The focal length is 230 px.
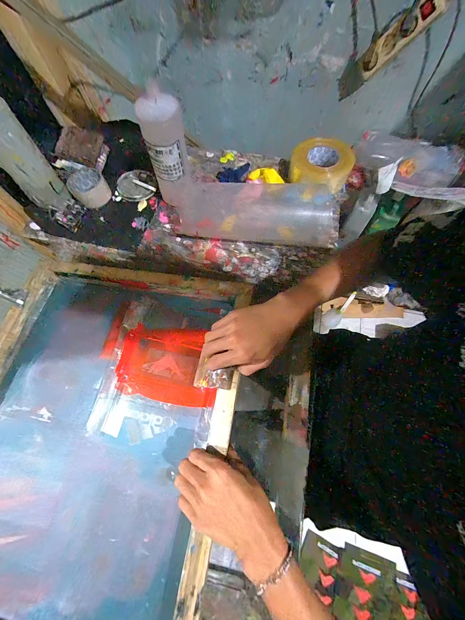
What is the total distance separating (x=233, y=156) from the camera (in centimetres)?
67.2

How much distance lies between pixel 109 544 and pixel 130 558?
37 mm

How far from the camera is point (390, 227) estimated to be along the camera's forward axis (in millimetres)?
729

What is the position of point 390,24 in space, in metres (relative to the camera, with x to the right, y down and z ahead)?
(0.413, -0.747, 0.611)

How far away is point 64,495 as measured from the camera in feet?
1.19

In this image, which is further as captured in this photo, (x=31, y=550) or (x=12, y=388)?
(x=12, y=388)

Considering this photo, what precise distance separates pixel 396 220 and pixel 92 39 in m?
1.04

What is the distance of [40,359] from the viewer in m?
0.45

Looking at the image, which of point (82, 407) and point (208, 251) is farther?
point (208, 251)

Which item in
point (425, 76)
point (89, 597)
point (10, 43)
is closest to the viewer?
point (89, 597)

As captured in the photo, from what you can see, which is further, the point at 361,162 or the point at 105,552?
the point at 361,162

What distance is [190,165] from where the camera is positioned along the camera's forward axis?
0.64 m

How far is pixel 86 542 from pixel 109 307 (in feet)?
1.20

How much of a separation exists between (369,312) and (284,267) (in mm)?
859

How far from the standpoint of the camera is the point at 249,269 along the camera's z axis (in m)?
0.53

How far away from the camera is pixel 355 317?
1.18 m

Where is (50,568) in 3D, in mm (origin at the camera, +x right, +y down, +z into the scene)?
(-258, 366, 330)

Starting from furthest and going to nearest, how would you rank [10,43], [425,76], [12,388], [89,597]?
1. [425,76]
2. [10,43]
3. [12,388]
4. [89,597]

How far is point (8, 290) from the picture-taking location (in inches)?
21.78

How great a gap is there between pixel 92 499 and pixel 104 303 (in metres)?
0.33

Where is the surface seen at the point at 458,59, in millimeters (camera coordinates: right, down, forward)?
(610, -677, 630)

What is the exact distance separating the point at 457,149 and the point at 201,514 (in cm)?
108.1

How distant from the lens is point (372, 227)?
2.432 feet
